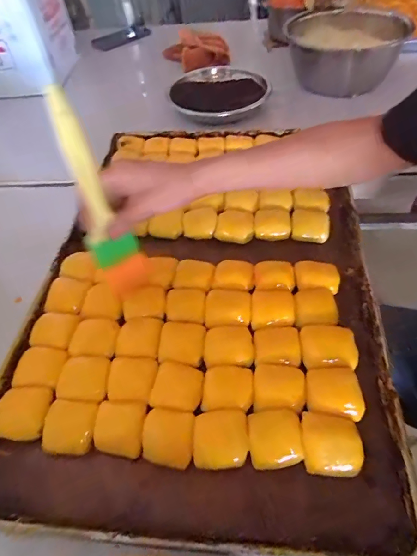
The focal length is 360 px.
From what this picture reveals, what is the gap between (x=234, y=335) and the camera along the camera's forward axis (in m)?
0.397

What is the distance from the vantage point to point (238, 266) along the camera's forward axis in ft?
1.492

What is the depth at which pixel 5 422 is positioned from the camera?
36.0 centimetres

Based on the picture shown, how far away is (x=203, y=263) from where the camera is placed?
1.513 ft

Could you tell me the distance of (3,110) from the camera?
2.925 ft

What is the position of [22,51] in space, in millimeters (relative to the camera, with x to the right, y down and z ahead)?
(-410, -501, 801)

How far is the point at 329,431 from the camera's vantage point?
1.053ft

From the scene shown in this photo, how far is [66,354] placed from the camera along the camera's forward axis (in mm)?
402

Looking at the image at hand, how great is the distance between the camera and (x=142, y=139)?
64.3 centimetres

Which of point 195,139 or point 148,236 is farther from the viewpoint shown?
point 195,139

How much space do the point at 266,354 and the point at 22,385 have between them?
10.00 inches

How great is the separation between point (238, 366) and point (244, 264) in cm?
13.7

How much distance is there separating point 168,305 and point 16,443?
20.0 cm

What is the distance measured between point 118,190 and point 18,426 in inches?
9.92

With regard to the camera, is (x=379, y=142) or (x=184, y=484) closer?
(x=184, y=484)

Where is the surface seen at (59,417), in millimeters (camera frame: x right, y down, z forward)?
(-143, 134, 355)

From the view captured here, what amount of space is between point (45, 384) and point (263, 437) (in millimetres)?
228

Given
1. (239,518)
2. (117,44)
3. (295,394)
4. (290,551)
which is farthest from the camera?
(117,44)

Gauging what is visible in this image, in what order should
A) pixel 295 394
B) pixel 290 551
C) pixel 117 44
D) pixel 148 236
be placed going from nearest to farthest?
pixel 290 551, pixel 295 394, pixel 148 236, pixel 117 44

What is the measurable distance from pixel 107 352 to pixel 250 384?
0.524ft

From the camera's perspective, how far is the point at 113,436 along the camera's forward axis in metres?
0.344

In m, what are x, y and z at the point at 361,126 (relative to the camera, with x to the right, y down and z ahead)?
(0.175, -0.173, 0.402)

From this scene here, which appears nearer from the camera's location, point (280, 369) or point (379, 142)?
point (280, 369)
